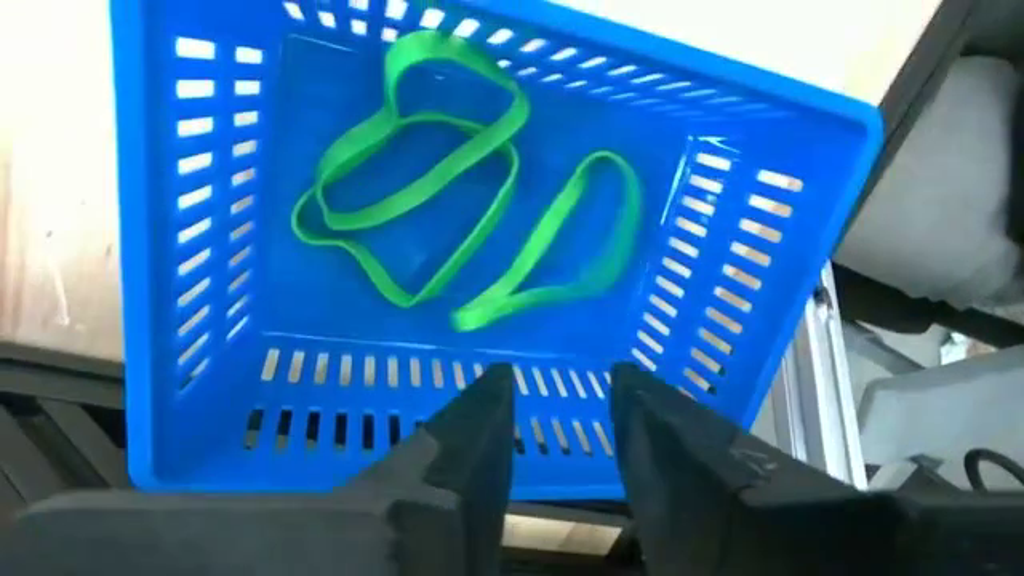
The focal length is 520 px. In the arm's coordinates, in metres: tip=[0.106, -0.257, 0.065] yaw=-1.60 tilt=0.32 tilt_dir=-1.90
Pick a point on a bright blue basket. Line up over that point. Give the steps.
Bright blue basket: at (290, 373)
Where the gripper would land: (485, 265)
Error right in the picture: about -0.062 m
Error up in the picture: about -0.022 m
Picture right, in the arm's axes = (cos(yaw), sin(yaw)) = (cos(-1.60), sin(-1.60)) = (-0.029, -1.000)
Picture up, in the arm's axes = (-sin(yaw), cos(yaw)) = (1.000, -0.029)
Move = error right * picture right + error up * picture up = -0.062 * (-0.029, -1.000) + (-0.022) * (1.000, -0.029) = (-0.020, 0.063) m
New position = tip + move = (0.106, -0.257) + (-0.020, 0.063) = (0.086, -0.194) m
Distance to move = sqrt((-0.020)^2 + 0.063^2) = 0.066 m
Lined up to begin with (within 0.02 m)? 0.066 >= 0.02, so no
